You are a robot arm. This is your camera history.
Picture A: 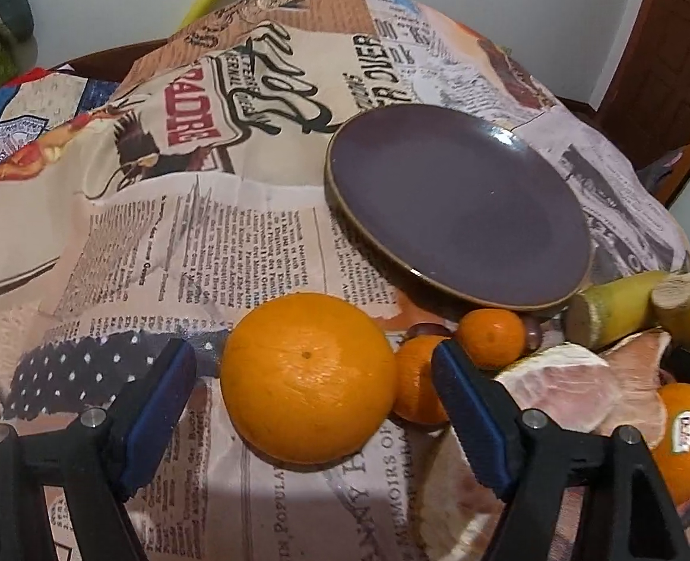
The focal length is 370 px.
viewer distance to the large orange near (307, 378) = 10.8 centimetres
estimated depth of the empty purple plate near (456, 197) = 23.8 centimetres
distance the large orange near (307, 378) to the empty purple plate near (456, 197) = 17.8 centimetres
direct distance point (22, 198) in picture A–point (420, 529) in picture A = 31.9 centimetres
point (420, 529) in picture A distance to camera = 10.6 centimetres
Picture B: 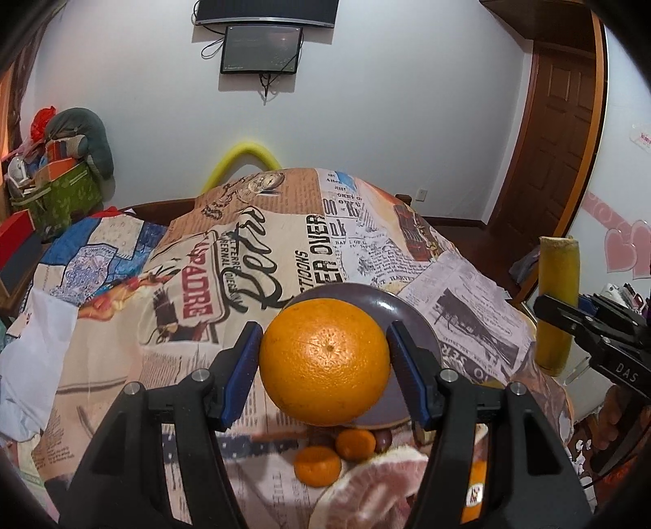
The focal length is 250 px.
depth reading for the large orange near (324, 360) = 9.3 centimetres
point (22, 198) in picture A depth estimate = 19.1 centimetres
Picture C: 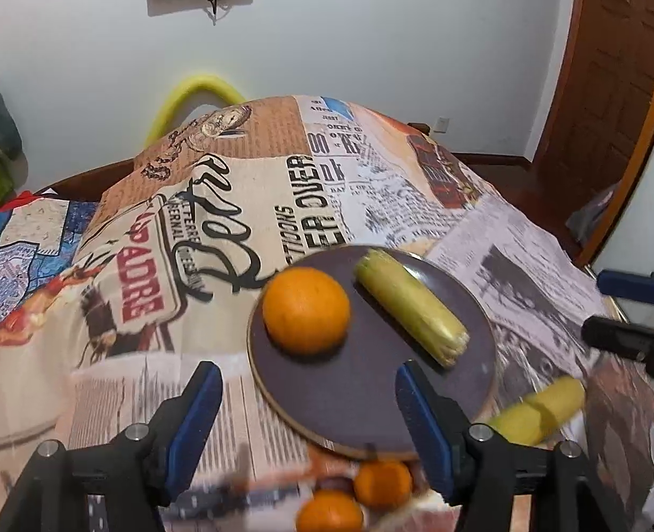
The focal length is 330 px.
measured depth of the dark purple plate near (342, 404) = 20.8 centimetres
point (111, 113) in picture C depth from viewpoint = 105.8 centimetres
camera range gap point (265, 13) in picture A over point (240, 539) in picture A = 32.0 centimetres
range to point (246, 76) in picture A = 31.1 centimetres
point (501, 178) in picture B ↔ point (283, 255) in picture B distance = 230.1 centimetres
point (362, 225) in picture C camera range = 38.2 centimetres
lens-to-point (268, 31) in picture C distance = 108.1 centimetres
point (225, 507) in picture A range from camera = 10.9 centimetres
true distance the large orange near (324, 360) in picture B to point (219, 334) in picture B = 19.6 centimetres
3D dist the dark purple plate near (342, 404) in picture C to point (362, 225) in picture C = 22.6 centimetres
